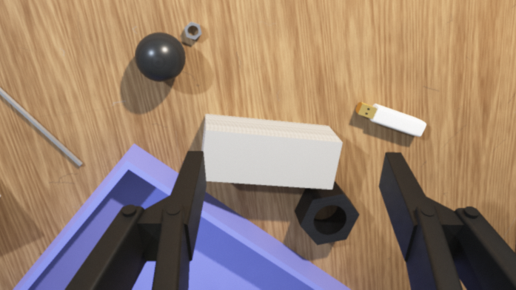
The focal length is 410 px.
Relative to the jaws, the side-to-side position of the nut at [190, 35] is 59 mm to the left.
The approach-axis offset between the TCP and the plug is 105 mm.
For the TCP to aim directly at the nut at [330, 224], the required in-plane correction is 36 mm to the right and 121 mm down.
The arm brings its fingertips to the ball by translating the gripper 72 mm to the left, 19 mm up and 77 mm forward.
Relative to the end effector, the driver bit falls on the left.
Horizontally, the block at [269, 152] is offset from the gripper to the left.
